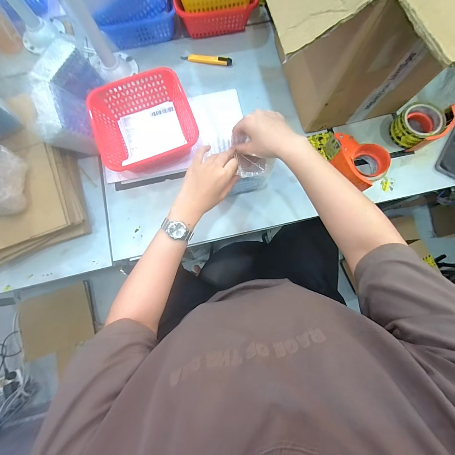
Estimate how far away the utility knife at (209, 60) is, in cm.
62.9
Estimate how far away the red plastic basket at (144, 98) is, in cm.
55.1
